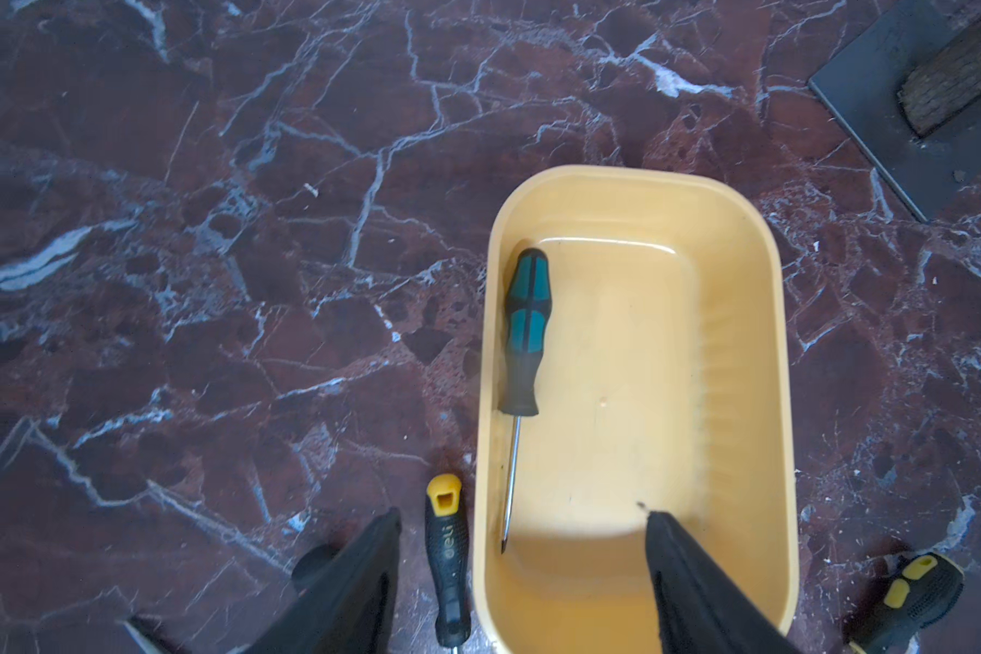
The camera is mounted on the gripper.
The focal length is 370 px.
To shove the yellow storage box located at column 785, row 397 toward the middle of the image, which side of it do you press on, left or right?
right
For the shortest reach from an image edge to the yellow storage box located at column 785, row 397, should the arm enter from the left or right edge?
right
If the gripper's lateral error is its position minus the yellow cap located at column 444, row 486's, with rightward positive in the camera view, is that error negative or positive?
positive
